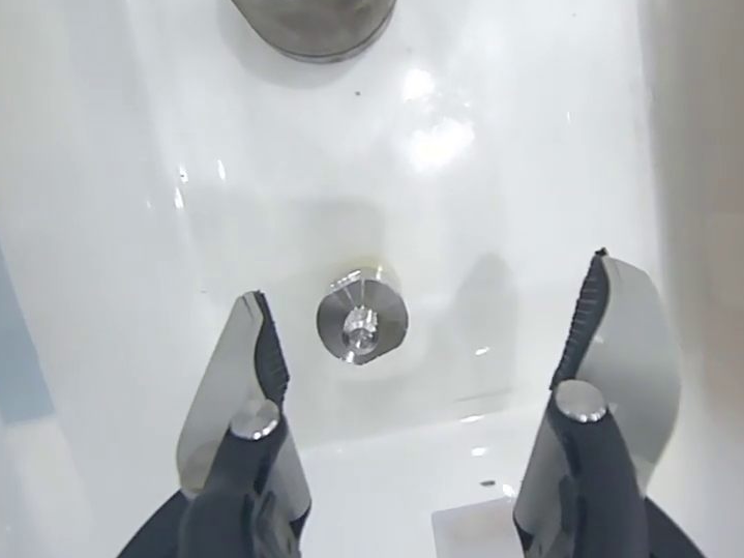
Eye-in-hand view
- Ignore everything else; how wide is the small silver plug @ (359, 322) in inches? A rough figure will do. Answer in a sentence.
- The estimated width of the small silver plug @ (359, 322) is 1 inch.
